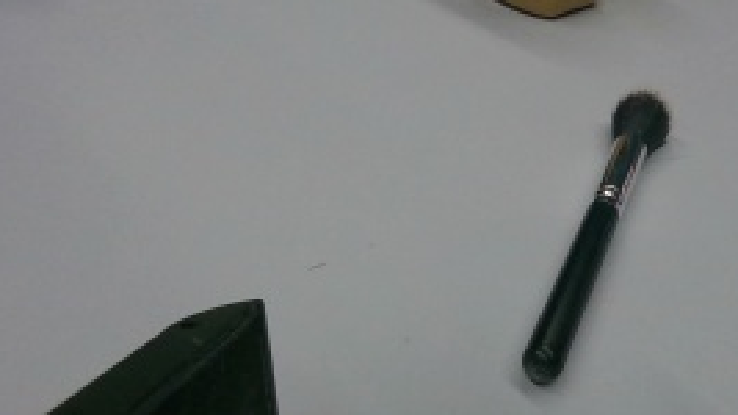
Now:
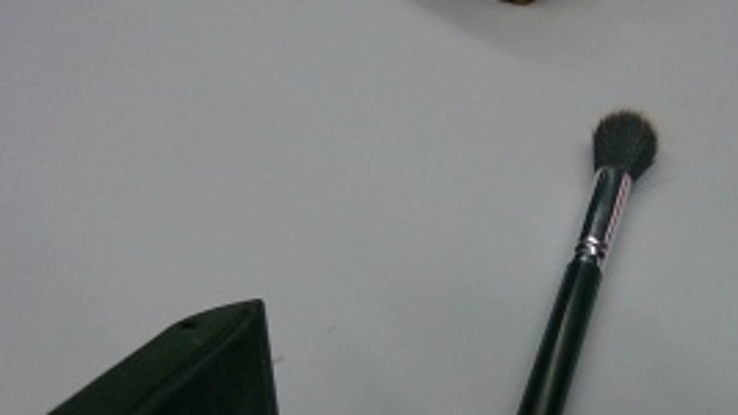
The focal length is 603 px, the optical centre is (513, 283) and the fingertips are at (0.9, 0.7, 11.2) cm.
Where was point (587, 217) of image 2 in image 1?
[605, 175]
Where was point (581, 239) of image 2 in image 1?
[601, 187]
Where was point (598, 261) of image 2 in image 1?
[615, 204]
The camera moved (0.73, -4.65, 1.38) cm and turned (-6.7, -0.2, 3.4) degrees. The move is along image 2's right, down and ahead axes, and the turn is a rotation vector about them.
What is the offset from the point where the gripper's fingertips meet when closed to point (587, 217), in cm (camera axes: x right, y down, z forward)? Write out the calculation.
Match in image 1: (605, 175)
Lens distortion: small
Corrected for the turn = (605, 175) rotated by (6.7, 0.2, -3.4) degrees = (601, 95)
Parallax in y = 95 − 217 = -122 px
Pixels from centre = 95 − 283 = -188 px
Depth = (focal length × move down − pixels from centre × move ahead) / parallax = (603 × (-4.65) − (-188) × 1.38) / (-122) = (-2803.95 − (-259.44)) / (-122) = -2544.51 / (-122) = 20.9 cm
Right of the camera = (x − centre x) × depth / focal length = (587 − 513) × 20.9 / 603 = 2.6 cm
Down from the camera = (y − centre y) × depth / focal length = (217 − 283) × 20.9 / 603 = -2.3 cm
Offset = (right, down, depth) − fingertips = (2.6, -2.3, 20.9) − (0.9, 0.7, 11.2) = (1.7, -3.0, 9.7) cm
Is that point where the fingertips would close? no
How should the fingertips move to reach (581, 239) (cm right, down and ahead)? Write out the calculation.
Match in image 1: (601, 187)
Lens distortion: small
Corrected for the turn = (601, 187) rotated by (6.7, 0.2, -3.4) degrees = (597, 108)
Parallax in y = 108 − 239 = -131 px
Pixels from centre = 108 − 283 = -175 px
Depth = (focal length × move down − pixels from centre × move ahead) / parallax = (603 × (-4.65) − (-175) × 1.38) / (-131) = (-2803.95 − (-241.5)) / (-131) = -2562.45 / (-131) = 19.6 cm
Right of the camera = (x − centre x) × depth / focal length = (581 − 513) × 19.6 / 603 = 2.2 cm
Down from the camera = (y − centre y) × depth / focal length = (239 − 283) × 19.6 / 603 = -1.4 cm
Offset = (right, down, depth) − fingertips = (2.2, -1.4, 19.6) − (0.9, 0.7, 11.2) = (1.3, -2.1, 8.4) cm
Is that point where the fingertips would close? no
